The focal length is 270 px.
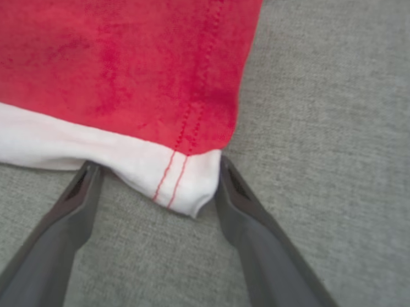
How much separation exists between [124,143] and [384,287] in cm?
9.0

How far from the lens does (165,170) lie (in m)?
0.09

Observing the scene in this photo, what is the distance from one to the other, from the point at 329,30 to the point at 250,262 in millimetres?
106

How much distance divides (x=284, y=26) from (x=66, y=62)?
0.319 feet

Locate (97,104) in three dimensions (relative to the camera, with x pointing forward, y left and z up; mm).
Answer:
(101, 42, 19)

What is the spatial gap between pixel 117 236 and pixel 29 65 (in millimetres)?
76

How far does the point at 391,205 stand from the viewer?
0.316ft

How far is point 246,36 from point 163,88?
0.03 meters

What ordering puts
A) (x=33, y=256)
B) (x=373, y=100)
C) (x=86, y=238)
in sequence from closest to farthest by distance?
(x=33, y=256), (x=86, y=238), (x=373, y=100)

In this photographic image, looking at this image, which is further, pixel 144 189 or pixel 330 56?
pixel 330 56

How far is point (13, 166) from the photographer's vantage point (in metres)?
0.10

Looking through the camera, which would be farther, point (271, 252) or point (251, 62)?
point (251, 62)

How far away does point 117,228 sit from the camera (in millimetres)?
92

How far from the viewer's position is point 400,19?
132mm

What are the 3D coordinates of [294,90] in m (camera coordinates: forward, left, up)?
(0.114, -0.034, 0.024)

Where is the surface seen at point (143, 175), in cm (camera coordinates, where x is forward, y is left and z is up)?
(9.2, 2.1, -0.8)

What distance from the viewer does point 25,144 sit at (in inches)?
3.84

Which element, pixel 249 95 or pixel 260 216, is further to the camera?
pixel 249 95

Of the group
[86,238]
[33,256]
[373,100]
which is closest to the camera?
[33,256]

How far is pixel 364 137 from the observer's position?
106 mm

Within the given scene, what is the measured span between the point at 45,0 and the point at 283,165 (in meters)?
0.11

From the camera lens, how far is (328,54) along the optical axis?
4.81 inches

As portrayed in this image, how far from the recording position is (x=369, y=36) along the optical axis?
0.13 m
